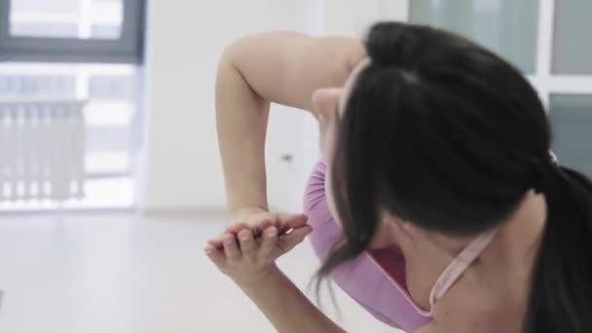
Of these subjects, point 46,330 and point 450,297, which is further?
point 46,330

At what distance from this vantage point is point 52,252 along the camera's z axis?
3.38 m

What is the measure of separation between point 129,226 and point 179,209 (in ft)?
1.03

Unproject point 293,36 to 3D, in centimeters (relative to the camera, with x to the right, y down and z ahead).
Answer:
(0, -17, 120)

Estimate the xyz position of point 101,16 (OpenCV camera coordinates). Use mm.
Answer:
(-912, -706, 4254)

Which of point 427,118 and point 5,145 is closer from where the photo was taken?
point 427,118

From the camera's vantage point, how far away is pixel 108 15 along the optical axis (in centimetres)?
425

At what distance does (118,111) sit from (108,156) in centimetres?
24

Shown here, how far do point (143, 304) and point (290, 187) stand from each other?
138 cm

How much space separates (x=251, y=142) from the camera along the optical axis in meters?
1.27

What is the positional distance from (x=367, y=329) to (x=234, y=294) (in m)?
0.51

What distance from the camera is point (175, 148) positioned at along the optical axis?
13.3 ft

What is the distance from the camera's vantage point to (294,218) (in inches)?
44.9

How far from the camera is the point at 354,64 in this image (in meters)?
1.01

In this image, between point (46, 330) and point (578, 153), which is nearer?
point (46, 330)

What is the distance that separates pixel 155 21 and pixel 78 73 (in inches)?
23.5

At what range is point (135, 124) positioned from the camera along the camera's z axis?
14.2 ft

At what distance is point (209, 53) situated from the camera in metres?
3.98

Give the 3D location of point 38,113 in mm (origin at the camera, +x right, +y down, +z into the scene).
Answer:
(-1108, -228, 3898)

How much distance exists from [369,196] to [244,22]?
10.6 ft

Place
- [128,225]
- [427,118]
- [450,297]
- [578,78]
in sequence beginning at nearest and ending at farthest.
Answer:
[427,118], [450,297], [578,78], [128,225]

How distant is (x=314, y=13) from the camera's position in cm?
366

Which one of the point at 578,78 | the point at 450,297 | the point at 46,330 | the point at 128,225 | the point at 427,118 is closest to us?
the point at 427,118
